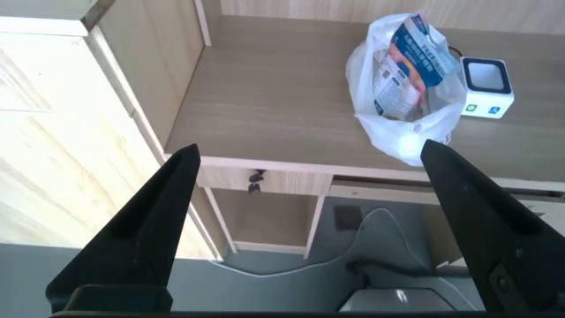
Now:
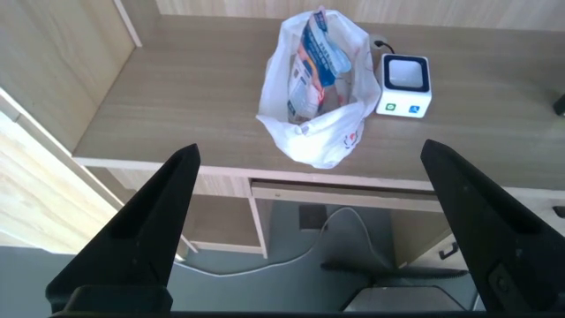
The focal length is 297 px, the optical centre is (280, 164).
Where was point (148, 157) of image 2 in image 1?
[238, 154]
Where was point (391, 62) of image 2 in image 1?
[470, 64]
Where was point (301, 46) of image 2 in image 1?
[394, 48]
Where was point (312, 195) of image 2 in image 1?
[390, 193]
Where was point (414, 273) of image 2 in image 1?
[452, 272]
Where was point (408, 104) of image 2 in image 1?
[489, 105]
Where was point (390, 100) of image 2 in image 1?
[472, 101]
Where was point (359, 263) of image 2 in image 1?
[398, 263]
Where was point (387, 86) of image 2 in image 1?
[470, 87]
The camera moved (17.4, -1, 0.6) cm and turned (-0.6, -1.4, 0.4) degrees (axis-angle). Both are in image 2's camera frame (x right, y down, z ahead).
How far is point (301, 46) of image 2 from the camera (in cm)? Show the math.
Same point in image 1: (394, 48)
Lens distortion: small
With the camera's turn undone = (394, 48) rotated by (0.6, 1.4, -0.4) degrees = (402, 42)
Shift in x = 402 - 301 = 101 px
Pixels from centre = 402 - 280 = 122 px
Depth = (focal length · move right - pixels from centre · move ahead) / shift = (297 · 17.4 - 122 · 0.6) / 101 = (5167.8 - 73.2) / 101 = 5094.6 / 101 = 50.4 cm
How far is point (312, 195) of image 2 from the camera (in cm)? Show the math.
Same point in image 1: (390, 193)
Lens distortion: small
With the camera's turn undone = (390, 193) rotated by (0.6, 1.4, -0.4) degrees = (398, 189)
Shift in x = 398 - 312 = 86 px
Pixels from centre = 398 - 280 = 118 px
Depth = (focal length · move right - pixels from centre · move ahead) / shift = (297 · 17.4 - 118 · 0.6) / 86 = (5167.8 - 70.8) / 86 = 5097 / 86 = 59.3 cm
